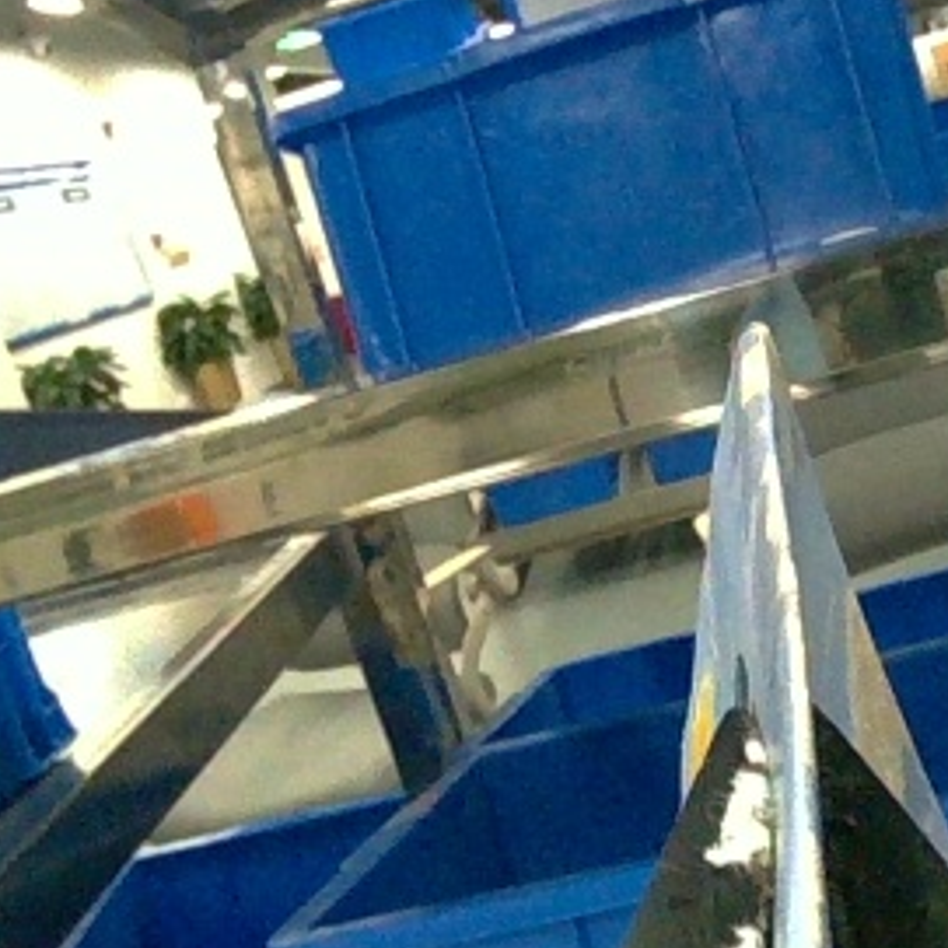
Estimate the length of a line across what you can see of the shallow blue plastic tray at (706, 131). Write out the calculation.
Actual size ≈ 33.2 cm
Endpoints: (330, 242), (914, 70)
Apparent size = √((914 − 330)² + (242 − 70)²) = 609 px
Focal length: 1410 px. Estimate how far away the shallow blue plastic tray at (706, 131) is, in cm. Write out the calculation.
Distance = focal length × actual size ÷ apparent size = 1410 × 33.2 ÷ 609 = 76.9 cm
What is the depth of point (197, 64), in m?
1.144
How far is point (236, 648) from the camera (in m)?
1.030
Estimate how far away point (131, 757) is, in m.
0.865
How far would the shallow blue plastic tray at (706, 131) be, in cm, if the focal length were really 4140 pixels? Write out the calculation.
Distance = focal length × actual size ÷ apparent size = 4140 × 33.2 ÷ 609 = 225.7 cm
